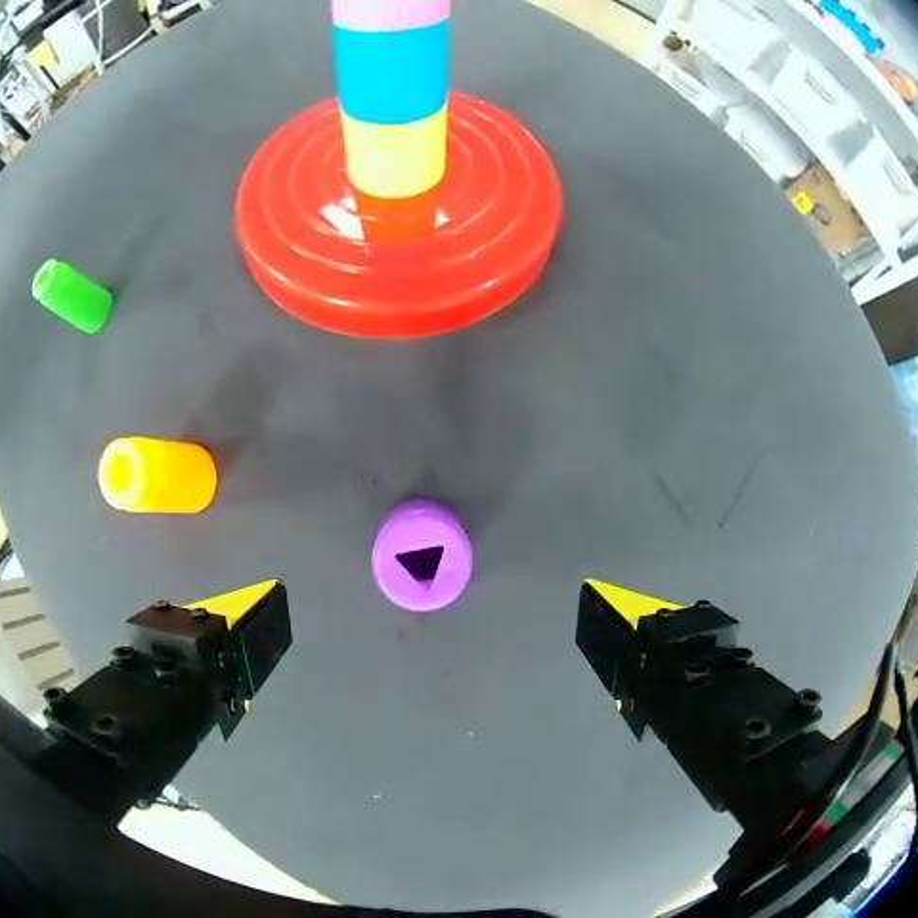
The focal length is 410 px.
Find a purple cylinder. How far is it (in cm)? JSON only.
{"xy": [421, 549], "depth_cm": 11.6}
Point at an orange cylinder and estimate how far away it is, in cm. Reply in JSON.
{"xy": [146, 477], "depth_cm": 11.5}
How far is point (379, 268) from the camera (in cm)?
15.5
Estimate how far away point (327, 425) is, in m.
0.170
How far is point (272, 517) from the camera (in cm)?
16.4
